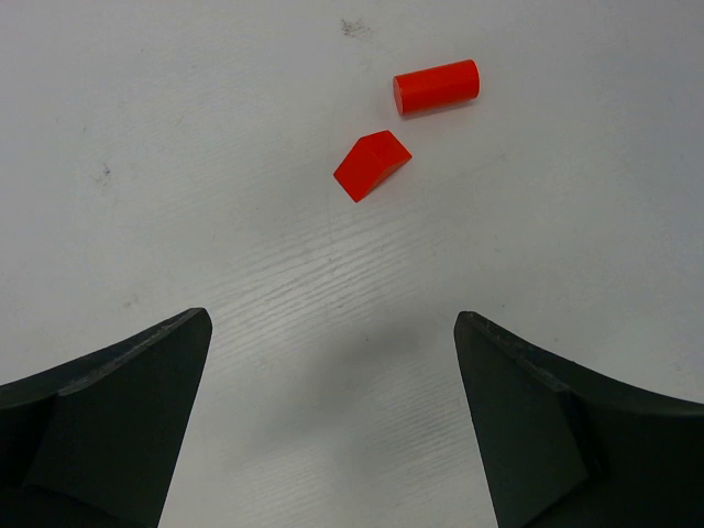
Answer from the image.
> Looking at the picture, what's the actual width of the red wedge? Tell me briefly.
28 mm wide.
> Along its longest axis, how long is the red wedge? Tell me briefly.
Approximately 45 mm.
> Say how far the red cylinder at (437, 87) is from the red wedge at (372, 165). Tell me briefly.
Approximately 64 mm.
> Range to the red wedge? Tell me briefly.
260 mm from the camera.
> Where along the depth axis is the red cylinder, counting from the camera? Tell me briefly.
263 mm.
